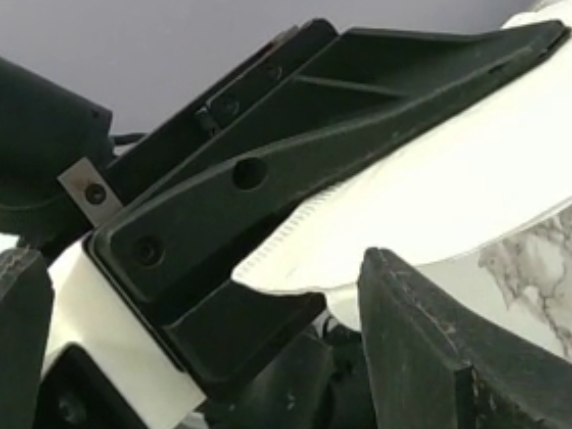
Which is the more faraway one, the surface at (172, 86) or the surface at (303, 72)?
=> the surface at (172, 86)
What's the length of the vector from the surface at (256, 219) to the surface at (317, 274)? Round it.
=> approx. 0.04m
how far away is the surface at (166, 237) from the camera in this shot
Round it.
=> approx. 0.21m
Using depth, how far is the surface at (123, 215) from the surface at (37, 219)? Round it.
=> approx. 0.09m
Quick sanity check: the surface at (256, 219) more than 0.26m out from the camera? Yes or no?
=> no
